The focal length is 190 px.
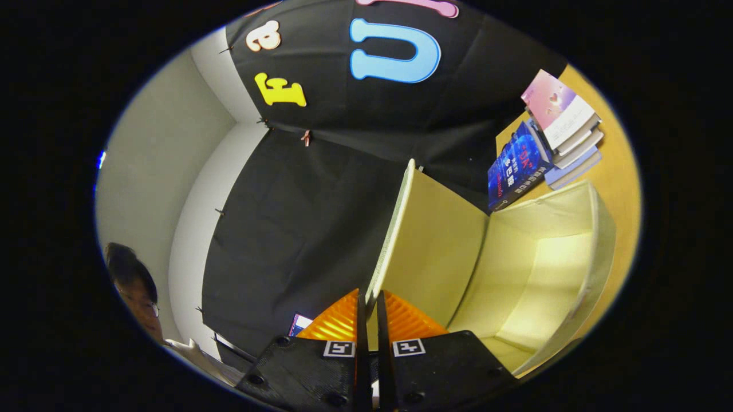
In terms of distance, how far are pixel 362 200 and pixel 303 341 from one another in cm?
96.7

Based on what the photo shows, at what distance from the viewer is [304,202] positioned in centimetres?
104.8

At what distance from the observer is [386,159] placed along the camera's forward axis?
106.9 centimetres

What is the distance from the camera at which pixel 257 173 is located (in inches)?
45.69

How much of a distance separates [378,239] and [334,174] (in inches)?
19.96

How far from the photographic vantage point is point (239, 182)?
1.154 m

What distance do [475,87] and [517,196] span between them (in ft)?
1.444

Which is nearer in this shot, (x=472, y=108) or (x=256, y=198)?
(x=472, y=108)

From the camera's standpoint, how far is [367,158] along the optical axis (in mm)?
1085

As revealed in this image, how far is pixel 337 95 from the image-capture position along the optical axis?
72.1cm

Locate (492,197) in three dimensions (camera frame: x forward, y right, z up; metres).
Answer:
(0.480, 0.360, 0.056)

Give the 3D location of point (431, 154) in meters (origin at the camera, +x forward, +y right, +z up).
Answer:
(0.868, 0.298, 0.340)

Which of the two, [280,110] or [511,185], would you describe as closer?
[511,185]

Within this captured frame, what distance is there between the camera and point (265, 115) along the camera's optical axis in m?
1.093

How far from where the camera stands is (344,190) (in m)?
1.045

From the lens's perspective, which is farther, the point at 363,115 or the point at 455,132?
the point at 363,115

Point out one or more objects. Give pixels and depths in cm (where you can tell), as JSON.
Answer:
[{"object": "cream storage box", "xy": [544, 274]}, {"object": "small screen", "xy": [299, 324]}, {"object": "wooden table", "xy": [622, 171]}, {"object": "person", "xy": [134, 286]}, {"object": "blue book", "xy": [516, 166], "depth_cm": 35.5}]

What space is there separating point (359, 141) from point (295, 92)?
52.1 centimetres
